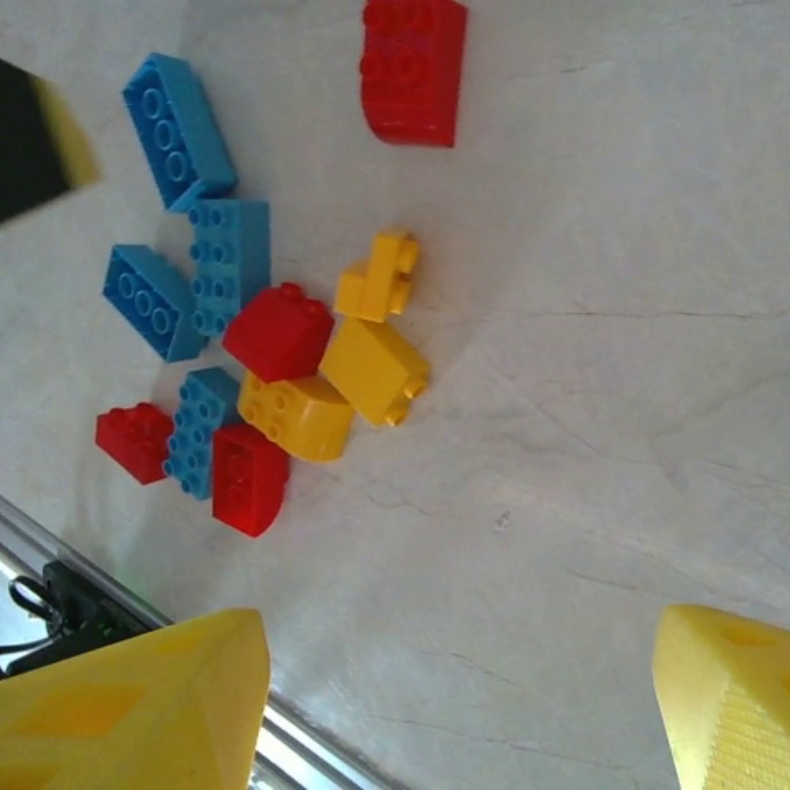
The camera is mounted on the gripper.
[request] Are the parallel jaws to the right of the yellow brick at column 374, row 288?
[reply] Yes.
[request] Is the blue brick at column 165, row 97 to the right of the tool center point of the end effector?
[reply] No.
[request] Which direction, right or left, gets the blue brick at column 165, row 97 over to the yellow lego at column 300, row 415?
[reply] Right.
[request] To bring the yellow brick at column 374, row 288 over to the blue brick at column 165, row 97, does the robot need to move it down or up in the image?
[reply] Up.
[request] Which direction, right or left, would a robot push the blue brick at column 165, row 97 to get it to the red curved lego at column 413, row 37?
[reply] Right.
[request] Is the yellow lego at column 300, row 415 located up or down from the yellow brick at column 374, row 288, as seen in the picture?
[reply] Down.
